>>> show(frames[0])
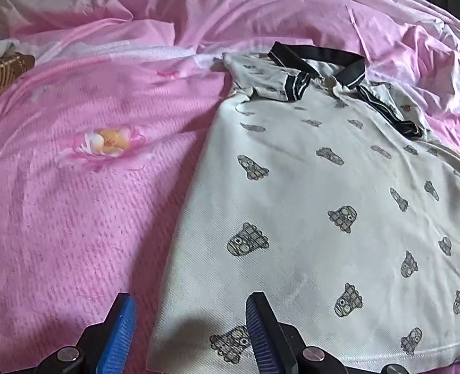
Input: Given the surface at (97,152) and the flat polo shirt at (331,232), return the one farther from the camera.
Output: the surface at (97,152)
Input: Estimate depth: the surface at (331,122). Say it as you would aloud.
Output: twenty-seven centimetres
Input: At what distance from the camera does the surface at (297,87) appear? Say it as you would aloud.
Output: thirty-five centimetres
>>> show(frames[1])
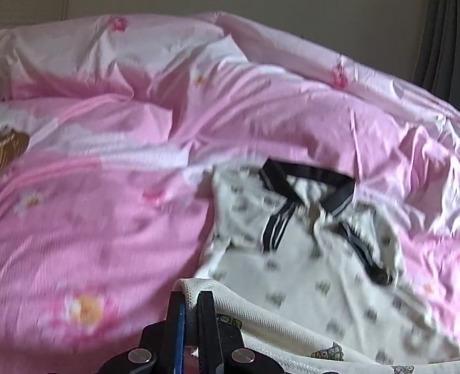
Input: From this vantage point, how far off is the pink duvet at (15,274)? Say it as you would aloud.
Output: twenty centimetres
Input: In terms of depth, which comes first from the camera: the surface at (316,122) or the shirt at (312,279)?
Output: the shirt at (312,279)
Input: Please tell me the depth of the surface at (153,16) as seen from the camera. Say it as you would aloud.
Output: sixty-four centimetres
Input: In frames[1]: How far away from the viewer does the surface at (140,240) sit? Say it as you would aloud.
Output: twenty-nine centimetres
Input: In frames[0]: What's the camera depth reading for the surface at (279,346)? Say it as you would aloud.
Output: eight centimetres
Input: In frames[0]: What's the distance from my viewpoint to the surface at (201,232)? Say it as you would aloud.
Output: fifteen centimetres
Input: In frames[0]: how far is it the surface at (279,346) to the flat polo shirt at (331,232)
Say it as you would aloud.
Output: ten centimetres
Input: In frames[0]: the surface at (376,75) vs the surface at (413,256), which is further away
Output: the surface at (376,75)
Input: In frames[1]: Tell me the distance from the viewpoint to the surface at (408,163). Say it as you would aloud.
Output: fifty-seven centimetres
